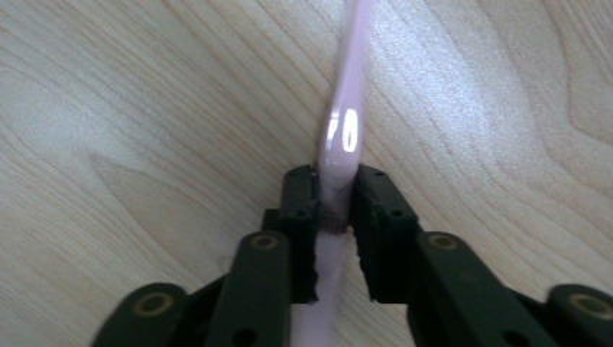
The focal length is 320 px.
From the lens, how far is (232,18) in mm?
95

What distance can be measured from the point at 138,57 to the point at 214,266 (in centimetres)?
7.8

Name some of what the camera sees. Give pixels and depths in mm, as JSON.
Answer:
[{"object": "pink toothbrush", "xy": [346, 123], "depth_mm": 102}]

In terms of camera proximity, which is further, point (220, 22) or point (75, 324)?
point (75, 324)

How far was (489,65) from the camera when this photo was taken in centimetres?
9.7

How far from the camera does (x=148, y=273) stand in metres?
0.12

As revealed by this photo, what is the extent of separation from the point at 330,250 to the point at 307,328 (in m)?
0.03

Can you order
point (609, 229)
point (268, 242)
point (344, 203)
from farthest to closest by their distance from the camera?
point (609, 229) → point (344, 203) → point (268, 242)

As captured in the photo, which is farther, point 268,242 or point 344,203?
point 344,203

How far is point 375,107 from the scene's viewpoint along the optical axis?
0.10 m

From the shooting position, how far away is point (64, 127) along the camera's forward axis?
0.11 meters

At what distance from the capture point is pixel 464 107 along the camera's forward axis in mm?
101

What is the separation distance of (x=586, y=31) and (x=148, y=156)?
0.473ft

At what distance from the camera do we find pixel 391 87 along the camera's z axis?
0.328 ft

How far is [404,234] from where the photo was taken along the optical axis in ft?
0.23

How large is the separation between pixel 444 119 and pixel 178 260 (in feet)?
0.35

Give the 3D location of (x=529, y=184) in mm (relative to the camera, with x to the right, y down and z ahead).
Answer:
(78, 4, 108)

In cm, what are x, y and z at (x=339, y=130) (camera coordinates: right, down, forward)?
(1.1, -1.4, 10.1)
